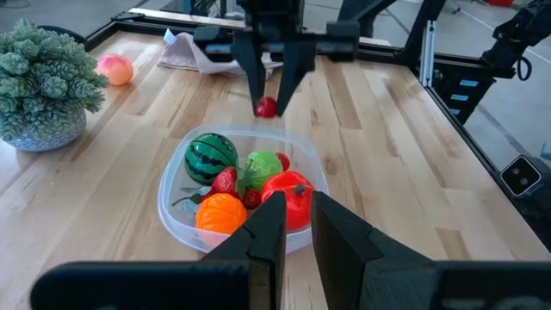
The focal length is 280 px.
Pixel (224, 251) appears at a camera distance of 62 mm.
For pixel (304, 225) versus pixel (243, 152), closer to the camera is pixel (304, 225).
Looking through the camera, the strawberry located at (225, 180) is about 295 mm away.
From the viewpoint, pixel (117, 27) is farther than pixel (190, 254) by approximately 412 mm.
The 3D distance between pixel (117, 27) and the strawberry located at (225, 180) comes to 630 mm.
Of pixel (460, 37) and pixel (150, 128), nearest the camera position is pixel (150, 128).
